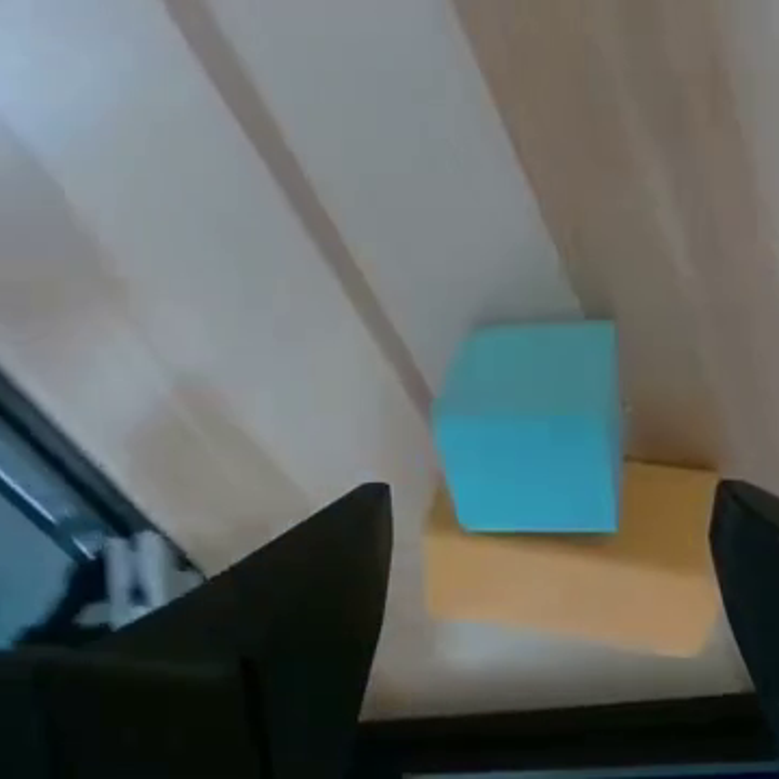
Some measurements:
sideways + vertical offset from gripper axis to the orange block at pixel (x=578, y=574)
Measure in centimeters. 0.6cm to the right and 2.4cm down.
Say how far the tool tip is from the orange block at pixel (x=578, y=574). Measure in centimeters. About 3.1cm.
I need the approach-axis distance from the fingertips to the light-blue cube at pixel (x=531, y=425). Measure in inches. About 0.4in.
